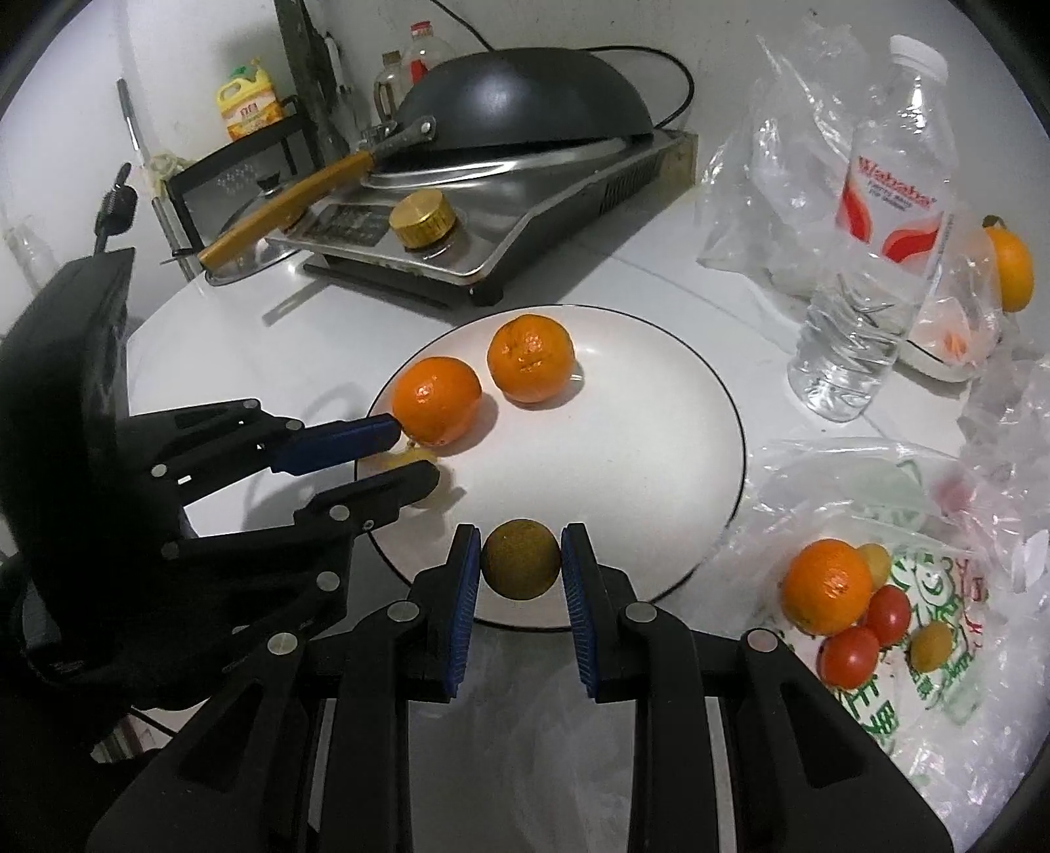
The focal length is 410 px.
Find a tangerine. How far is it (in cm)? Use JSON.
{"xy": [439, 392], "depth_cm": 17.7}
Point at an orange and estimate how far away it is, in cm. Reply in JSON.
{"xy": [825, 590], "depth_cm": 10.9}
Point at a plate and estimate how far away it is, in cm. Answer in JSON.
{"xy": [640, 454], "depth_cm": 18.8}
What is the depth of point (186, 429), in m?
0.12
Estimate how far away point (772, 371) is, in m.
0.22
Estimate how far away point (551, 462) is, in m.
0.19
